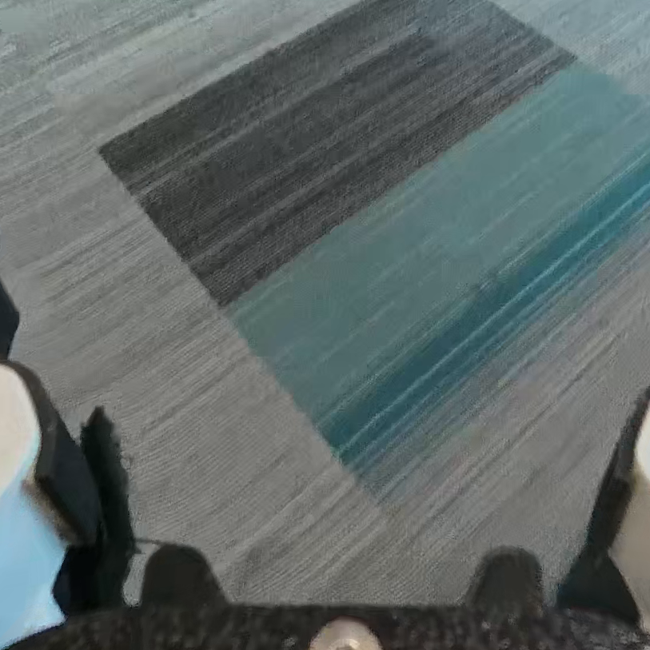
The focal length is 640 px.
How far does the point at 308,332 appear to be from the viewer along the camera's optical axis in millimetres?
1059

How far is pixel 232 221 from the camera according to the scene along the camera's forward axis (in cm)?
115.6

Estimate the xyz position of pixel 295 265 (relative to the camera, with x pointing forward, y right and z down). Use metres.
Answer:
(1.111, -0.049, -0.113)

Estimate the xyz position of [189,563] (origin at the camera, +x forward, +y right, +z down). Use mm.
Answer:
(65, -12, 21)

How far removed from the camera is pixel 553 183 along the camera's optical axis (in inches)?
45.46

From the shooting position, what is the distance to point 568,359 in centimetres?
101.6

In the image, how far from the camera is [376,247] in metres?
1.119

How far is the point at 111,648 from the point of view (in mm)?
56

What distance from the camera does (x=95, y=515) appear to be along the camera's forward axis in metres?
0.089

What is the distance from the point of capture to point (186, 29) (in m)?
1.383

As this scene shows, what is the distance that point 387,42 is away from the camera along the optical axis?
1333mm
